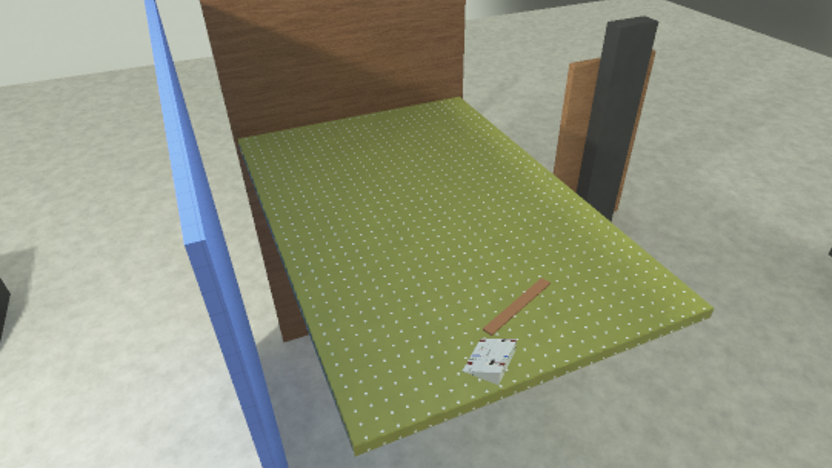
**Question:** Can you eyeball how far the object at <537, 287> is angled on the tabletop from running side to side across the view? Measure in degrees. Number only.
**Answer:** 46

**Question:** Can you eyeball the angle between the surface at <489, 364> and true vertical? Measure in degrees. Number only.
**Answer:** 64

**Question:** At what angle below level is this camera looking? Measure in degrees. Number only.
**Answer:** 37

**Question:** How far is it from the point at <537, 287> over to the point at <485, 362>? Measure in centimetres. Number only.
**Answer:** 24

